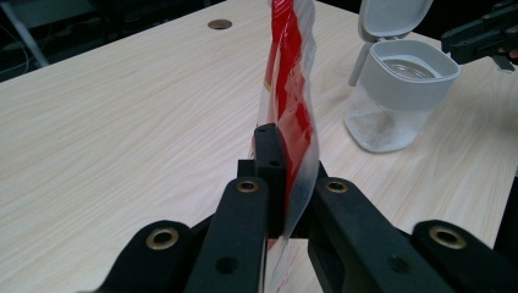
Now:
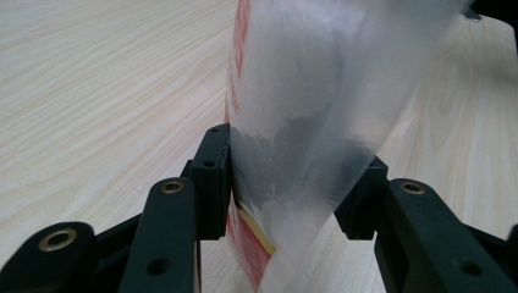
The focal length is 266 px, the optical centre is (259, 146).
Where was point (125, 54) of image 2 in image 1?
[234, 93]
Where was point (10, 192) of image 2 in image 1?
[190, 174]
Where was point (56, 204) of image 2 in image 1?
[212, 183]
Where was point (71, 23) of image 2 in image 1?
[198, 67]
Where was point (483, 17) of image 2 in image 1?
[515, 68]
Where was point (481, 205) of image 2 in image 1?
[457, 216]
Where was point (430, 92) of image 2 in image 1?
[445, 135]
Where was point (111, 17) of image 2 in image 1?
[222, 63]
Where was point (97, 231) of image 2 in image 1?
hidden
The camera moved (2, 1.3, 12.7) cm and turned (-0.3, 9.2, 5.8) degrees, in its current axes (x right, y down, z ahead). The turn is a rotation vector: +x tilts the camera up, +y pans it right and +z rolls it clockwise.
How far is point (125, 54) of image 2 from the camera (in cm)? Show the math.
In image 1: (234, 93)
Lens distortion: small
Corrected for the turn = (234, 93) rotated by (0.3, -9.2, -5.8) degrees = (184, 95)
Parallax in x = 184 − 125 = 59 px
Pixels from centre = 184 − 259 = -75 px
Depth = (focal length × move right − pixels from centre × move ahead) ÷ parallax = (266 × 2 − (-75) × 12.7) ÷ 59 = (532 − (-952.5)) ÷ 59 = 1484.5 ÷ 59 = 25.2 cm
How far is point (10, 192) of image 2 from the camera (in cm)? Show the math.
In image 1: (190, 174)
Lens distortion: small
Corrected for the turn = (190, 174) rotated by (0.3, -9.2, -5.8) degrees = (146, 184)
Parallax in x = 146 − 10 = 136 px
Pixels from centre = 146 − 259 = -113 px
Depth = (focal length × move right − pixels from centre × move ahead) ÷ parallax = (266 × 2 − (-113) × 12.7) ÷ 136 = (532 − (-1435.1)) ÷ 136 = 1967.1 ÷ 136 = 14.5 cm
